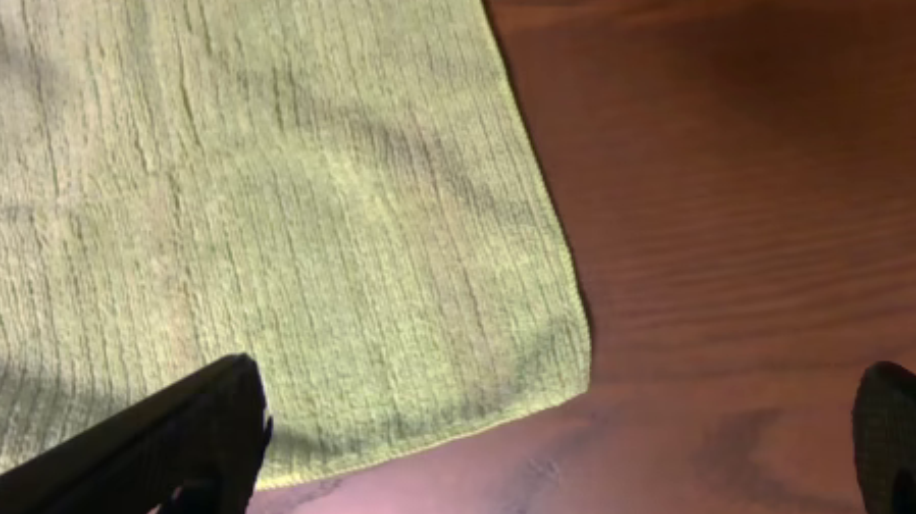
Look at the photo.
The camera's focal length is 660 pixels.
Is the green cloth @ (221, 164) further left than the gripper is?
Yes.
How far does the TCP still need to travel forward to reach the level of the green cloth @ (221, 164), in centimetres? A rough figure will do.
21 centimetres.
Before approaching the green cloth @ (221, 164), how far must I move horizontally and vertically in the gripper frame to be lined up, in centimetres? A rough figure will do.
Left by 16 centimetres / down by 6 centimetres.
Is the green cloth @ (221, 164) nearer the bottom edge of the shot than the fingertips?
No.
